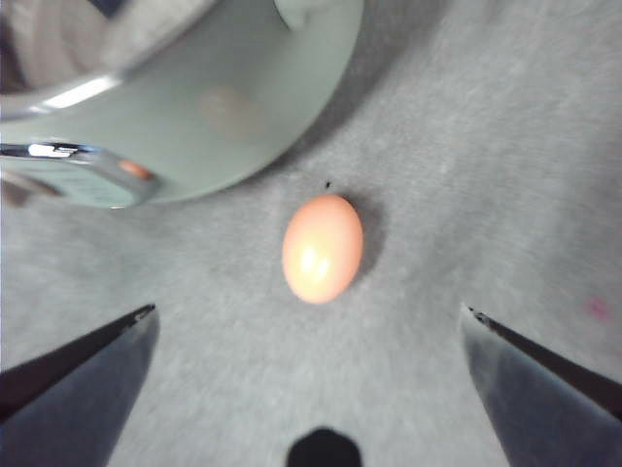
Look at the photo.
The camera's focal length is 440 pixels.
Query: Do you know how wide the egg at [323, 242] is? Use inches. Return JSON.
Result: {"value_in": 1.7}
Query: Range to the egg at [323, 242]? Use inches. Return JSON.
Result: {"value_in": 8.8}
